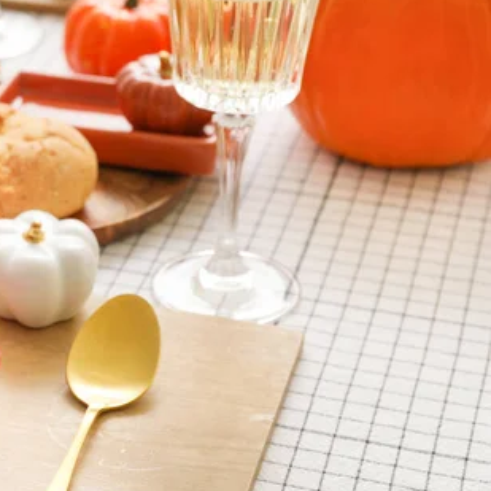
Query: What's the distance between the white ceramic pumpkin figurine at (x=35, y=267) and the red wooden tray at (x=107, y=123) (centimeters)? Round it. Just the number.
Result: 21
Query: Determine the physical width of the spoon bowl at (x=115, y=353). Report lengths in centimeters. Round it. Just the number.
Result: 4
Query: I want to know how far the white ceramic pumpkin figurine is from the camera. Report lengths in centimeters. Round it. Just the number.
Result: 103
